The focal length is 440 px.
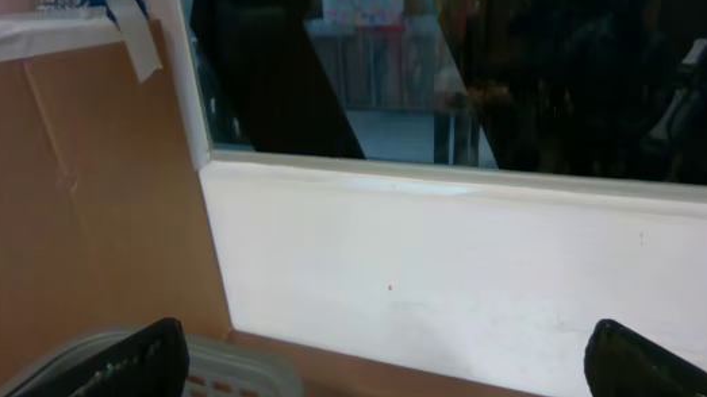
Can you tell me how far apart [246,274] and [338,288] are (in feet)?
0.628

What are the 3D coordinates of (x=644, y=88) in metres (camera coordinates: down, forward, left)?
(-0.143, 0.538, -0.377)

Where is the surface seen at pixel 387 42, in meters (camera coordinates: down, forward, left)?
(-0.229, 0.637, -0.050)

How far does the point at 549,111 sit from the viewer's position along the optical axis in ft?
1.941

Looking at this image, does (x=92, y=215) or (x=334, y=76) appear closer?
(x=92, y=215)

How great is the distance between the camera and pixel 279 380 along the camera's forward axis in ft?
1.476

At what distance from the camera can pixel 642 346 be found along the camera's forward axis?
7.5cm

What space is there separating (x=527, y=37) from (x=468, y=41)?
7.9 cm

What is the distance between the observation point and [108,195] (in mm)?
631

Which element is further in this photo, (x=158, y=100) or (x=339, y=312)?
(x=339, y=312)

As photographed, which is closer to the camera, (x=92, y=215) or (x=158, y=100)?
(x=92, y=215)

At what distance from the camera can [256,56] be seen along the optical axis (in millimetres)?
723

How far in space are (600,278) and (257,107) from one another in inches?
23.77

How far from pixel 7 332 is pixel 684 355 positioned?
87.8 centimetres

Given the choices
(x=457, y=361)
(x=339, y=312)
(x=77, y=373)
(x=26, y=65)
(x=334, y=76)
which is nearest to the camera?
(x=77, y=373)

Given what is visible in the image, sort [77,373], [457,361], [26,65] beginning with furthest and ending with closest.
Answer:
1. [457,361]
2. [26,65]
3. [77,373]

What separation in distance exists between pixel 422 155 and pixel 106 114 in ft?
1.486

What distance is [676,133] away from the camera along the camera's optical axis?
544mm

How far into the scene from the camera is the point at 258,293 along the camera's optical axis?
0.867m

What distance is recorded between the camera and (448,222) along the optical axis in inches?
25.96

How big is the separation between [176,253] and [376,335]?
376 mm

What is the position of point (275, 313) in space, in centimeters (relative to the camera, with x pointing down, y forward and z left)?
(22.4, 87.1, 15.1)

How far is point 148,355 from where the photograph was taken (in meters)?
0.084
